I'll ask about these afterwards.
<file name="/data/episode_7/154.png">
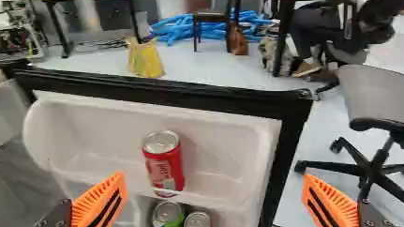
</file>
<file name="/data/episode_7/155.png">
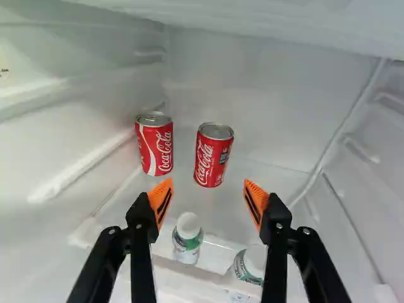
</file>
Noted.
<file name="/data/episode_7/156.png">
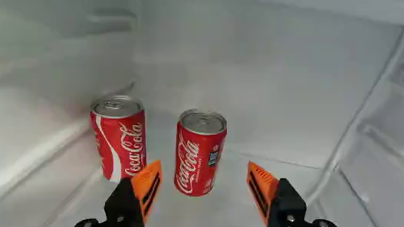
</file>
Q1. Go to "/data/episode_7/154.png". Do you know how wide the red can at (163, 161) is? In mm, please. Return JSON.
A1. {"value_mm": 55}

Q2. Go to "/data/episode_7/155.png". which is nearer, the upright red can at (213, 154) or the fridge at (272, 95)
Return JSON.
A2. {"value": "upright red can"}

